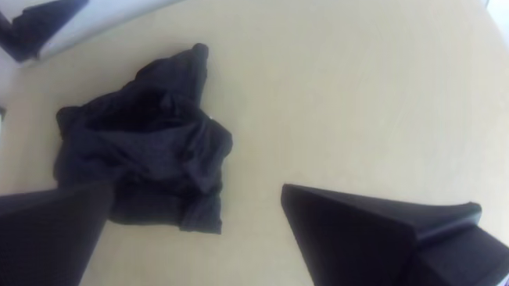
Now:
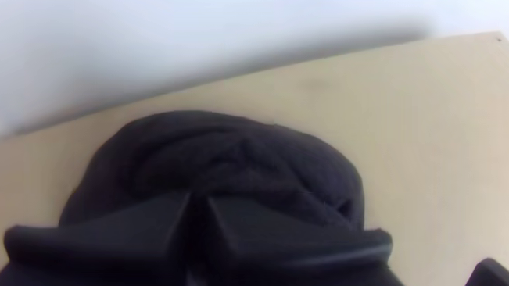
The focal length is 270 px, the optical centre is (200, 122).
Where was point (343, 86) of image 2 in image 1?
out of view
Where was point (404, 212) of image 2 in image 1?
[363, 48]
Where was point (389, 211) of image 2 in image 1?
[354, 47]
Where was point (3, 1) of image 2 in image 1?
out of view
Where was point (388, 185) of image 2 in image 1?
[352, 35]
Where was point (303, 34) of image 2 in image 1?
out of view
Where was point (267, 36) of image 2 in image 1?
out of view
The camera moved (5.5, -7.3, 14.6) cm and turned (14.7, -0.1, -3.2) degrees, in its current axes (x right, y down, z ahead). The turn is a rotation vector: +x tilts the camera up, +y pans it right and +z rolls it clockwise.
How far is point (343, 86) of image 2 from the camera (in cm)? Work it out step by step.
In image 1: out of view, so can't triangulate
Depth by eye ≈ 24.5 cm
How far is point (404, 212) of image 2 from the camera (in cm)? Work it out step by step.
In image 1: (363, 48)
Lens distortion: too large to triangulate
Depth by eye ≈ 15.0 cm
